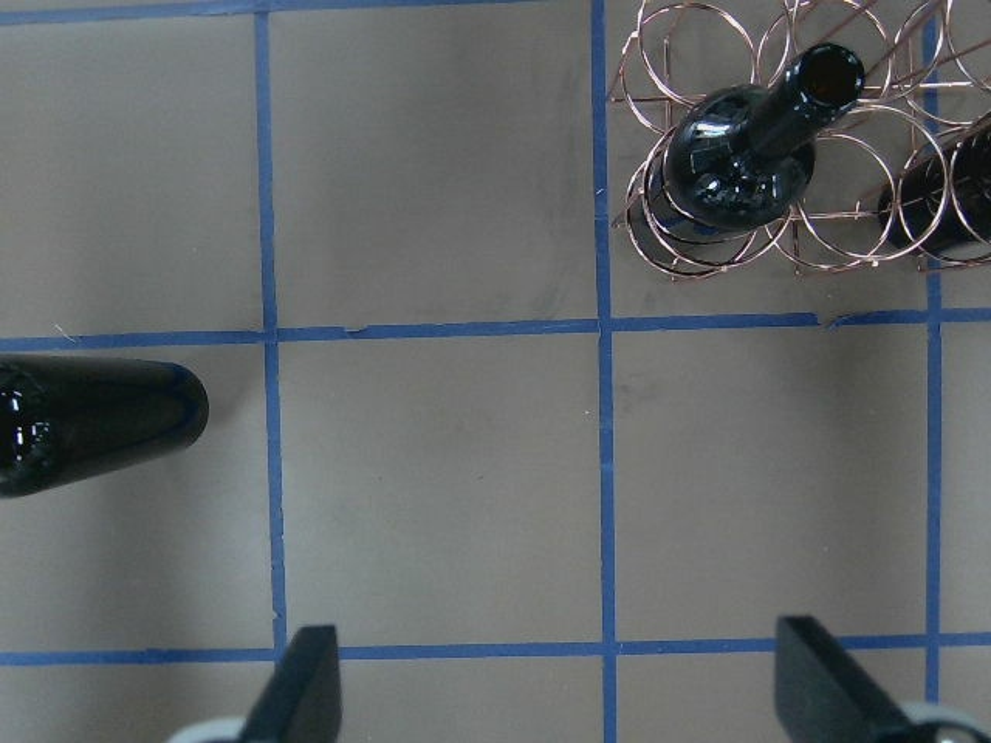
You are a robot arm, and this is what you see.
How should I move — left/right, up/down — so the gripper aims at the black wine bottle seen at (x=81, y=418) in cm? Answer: left: 22.7 centimeters, up: 1.5 centimeters
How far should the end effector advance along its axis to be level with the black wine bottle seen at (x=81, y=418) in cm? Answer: approximately 20.9 centimeters
